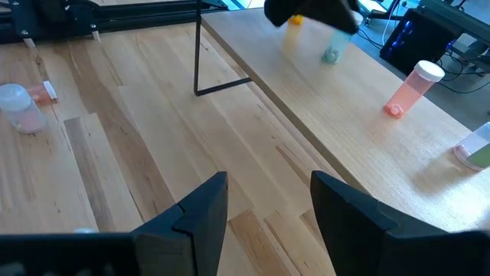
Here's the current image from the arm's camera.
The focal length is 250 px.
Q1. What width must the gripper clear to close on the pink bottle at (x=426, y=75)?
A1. 0.9 inches

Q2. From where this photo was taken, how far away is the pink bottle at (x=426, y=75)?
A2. 9.4 inches

